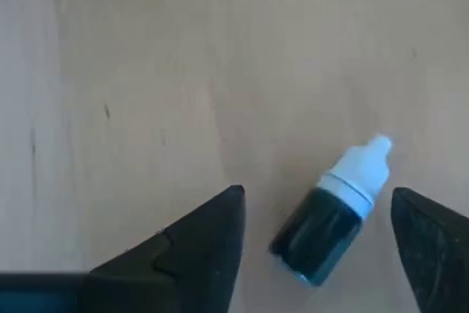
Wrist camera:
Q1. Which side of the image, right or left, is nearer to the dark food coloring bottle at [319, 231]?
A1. right

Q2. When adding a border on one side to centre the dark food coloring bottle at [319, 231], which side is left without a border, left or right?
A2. left

